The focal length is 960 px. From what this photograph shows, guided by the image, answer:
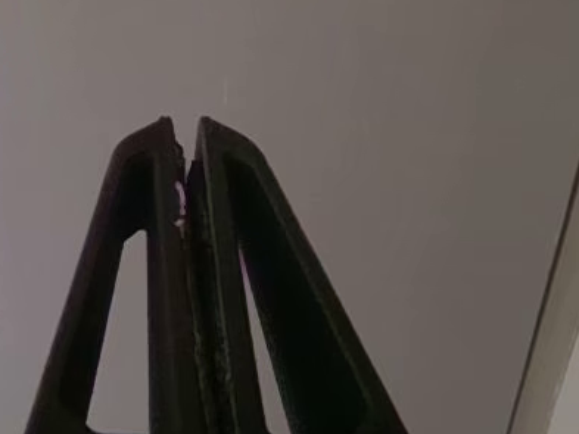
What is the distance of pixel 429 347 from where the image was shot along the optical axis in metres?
0.798

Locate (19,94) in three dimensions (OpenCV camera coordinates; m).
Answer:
(-0.181, -0.083, 0.617)

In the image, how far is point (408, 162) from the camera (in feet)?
2.261

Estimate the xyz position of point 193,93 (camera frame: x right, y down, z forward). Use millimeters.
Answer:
(-65, -83, 633)

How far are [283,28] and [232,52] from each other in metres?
0.036

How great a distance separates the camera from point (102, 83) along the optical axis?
620mm

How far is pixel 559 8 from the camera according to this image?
0.634 m

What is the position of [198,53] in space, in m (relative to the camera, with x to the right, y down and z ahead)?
(-0.061, -0.107, 0.617)

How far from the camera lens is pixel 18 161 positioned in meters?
0.647

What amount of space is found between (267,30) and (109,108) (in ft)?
0.384

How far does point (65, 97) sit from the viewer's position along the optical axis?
24.49 inches

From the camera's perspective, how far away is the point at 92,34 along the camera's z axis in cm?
59.9

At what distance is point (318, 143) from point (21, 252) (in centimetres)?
23.3

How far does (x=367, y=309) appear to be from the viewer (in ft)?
2.502

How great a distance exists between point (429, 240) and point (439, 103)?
0.116 meters

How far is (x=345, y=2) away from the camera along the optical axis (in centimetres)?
61.0

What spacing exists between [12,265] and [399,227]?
289 mm
